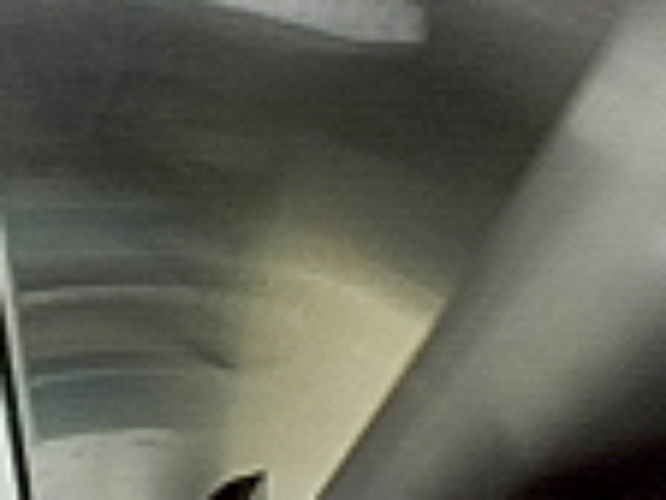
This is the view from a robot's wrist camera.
1. Estimate the distance between the camera and the steel door @ x=228, y=276. No need to be exact.
21 cm
2. Estimate the distance between the camera and the handle bar @ x=573, y=318. No need to be exact.
14 cm
3. Estimate the distance between the camera and the spot at pixel x=318, y=252. No need to be exact.
20 cm
